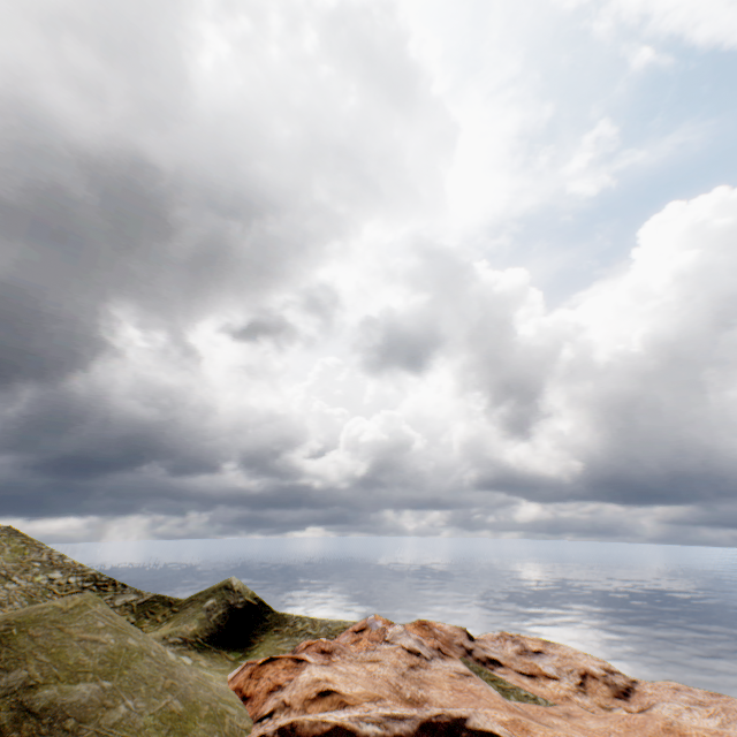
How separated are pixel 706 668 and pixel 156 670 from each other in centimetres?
9227

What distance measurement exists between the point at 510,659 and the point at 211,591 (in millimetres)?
27896

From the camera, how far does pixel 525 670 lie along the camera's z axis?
31.6 meters

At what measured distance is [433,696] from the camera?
68.6 ft

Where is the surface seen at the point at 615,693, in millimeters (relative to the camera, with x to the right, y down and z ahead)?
(20895, 27519, 31172)

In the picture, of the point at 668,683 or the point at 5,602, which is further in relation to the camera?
the point at 668,683

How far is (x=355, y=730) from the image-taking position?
1499cm

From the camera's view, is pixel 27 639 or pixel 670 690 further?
pixel 670 690

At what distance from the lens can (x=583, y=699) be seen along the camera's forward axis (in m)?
29.6

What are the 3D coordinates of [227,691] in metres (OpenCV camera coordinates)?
(-7.20, 16.48, 18.80)

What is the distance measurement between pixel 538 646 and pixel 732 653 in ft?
230

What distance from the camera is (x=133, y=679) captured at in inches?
572

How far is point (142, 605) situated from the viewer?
35.5 metres

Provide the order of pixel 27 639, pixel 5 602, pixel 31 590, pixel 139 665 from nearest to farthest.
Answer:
1. pixel 27 639
2. pixel 139 665
3. pixel 5 602
4. pixel 31 590

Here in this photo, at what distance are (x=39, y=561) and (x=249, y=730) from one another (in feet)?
122

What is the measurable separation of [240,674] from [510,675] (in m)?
22.1

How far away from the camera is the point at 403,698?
20.0 meters

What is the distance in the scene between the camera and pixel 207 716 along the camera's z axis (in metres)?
15.3

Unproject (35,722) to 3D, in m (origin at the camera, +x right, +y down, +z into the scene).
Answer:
(-10.38, 11.03, 11.48)

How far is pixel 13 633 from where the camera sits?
14.1 meters

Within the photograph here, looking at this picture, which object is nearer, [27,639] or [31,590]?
[27,639]

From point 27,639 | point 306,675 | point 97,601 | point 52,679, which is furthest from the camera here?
point 306,675

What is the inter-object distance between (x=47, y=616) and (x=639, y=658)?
9306 centimetres
